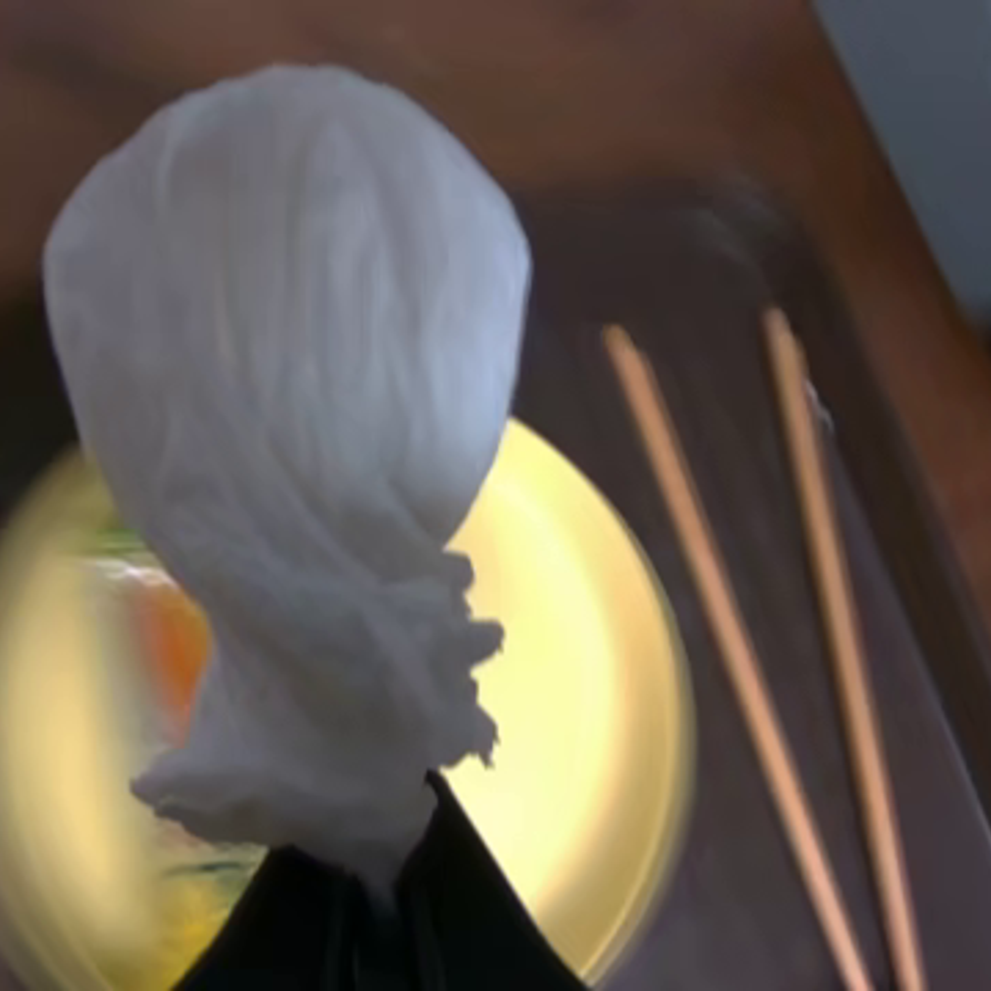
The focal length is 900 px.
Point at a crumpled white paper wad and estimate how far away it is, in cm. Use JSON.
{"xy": [295, 414], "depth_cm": 8.8}
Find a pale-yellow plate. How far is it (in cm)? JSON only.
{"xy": [595, 700], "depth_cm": 26.1}
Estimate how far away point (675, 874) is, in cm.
25.6
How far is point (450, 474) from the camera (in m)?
0.09
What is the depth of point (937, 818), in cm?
27.6
